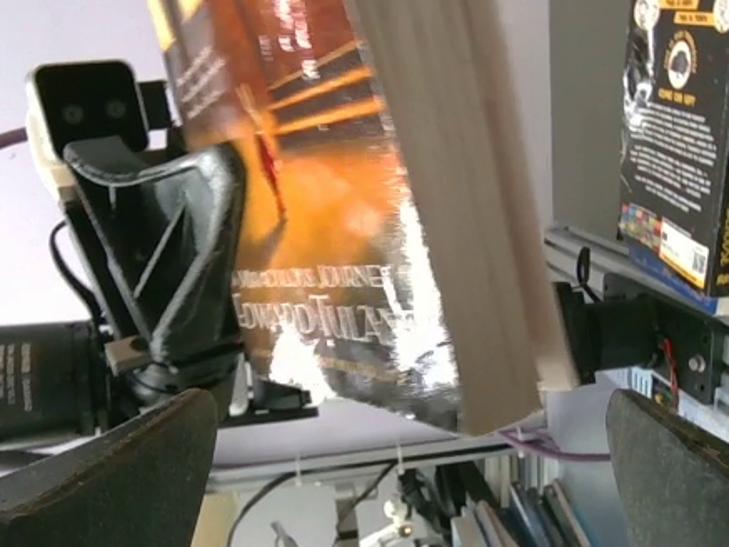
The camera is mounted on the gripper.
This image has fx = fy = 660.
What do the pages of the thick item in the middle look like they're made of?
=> Paper
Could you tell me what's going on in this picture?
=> A thick paperback with a glossy orange cover is held up by a black robotic gripper, with a black printed box, cables and shelved books around it.
Find the distance between the surface at (551, 252) and the camera. [millimeters] Format: JSON
=> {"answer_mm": 835}
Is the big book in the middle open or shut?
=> Shut
In terms of distance from the camera, does the surface at (544, 337) exceed the surface at (135, 301)? Format: JSON
=> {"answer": false}
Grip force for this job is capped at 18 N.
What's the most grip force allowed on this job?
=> 18 N
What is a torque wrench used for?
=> It tightens a bolt or nut to a chosen torque.
How far does the point at pixel (694, 120) lie from the point of view of this shot, in millimeters? Format: JSON
=> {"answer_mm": 409}
